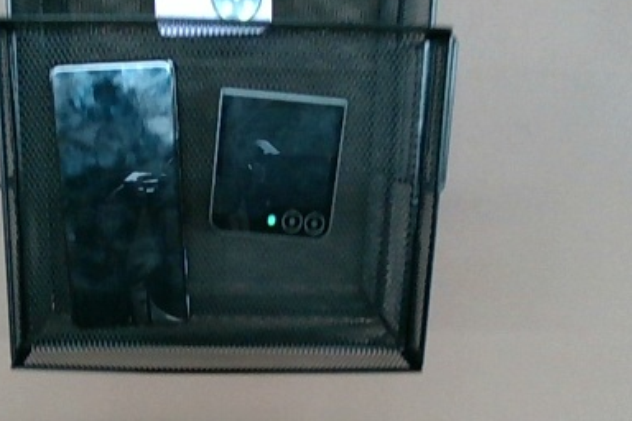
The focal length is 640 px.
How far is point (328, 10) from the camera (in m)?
0.483
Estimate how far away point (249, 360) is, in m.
0.385
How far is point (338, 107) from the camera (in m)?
0.363
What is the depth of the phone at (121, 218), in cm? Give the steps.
True size ≈ 15.7 cm
Edges: (111, 63), (129, 324)
Apparent size = √((129 - 111)² + (324 - 63)²) = 262 px
Depth = focal length · true size / apparent size = 640 · 15.7 / 262 = 38.4 cm
